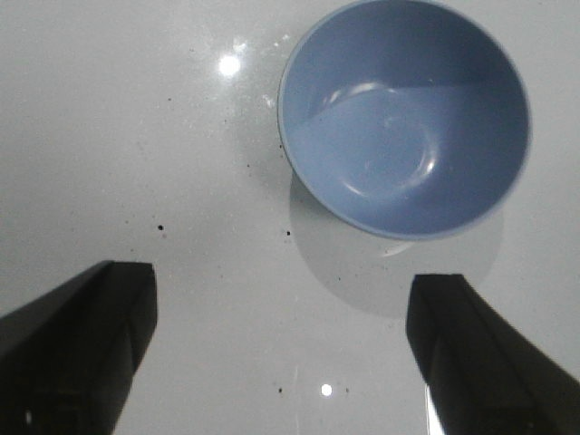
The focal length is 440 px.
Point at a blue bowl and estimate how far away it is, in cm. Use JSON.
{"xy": [403, 121], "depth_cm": 28.9}
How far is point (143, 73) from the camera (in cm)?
29.7
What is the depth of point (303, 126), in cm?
27.4
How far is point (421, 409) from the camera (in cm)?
25.4
